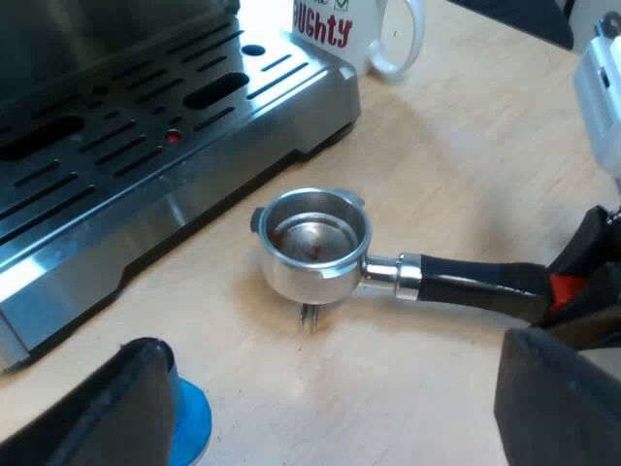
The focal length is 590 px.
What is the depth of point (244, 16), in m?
0.475
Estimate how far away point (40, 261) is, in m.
0.296
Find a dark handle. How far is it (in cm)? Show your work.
Pixel: (514, 290)
Edge pixels: (421, 284), (552, 294)
Apparent size = sqrt((552 - 421)**2 + (294 - 284)**2) = 131 px
Actual size ~ 6.9 cm
Distance = focal length * actual size / apparent size = 590 * 6.9 / 131 = 31.1 cm
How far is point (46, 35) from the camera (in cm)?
36.8
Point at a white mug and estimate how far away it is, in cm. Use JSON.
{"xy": [342, 26], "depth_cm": 49.0}
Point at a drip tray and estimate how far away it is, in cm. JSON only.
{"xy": [123, 155], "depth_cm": 35.1}
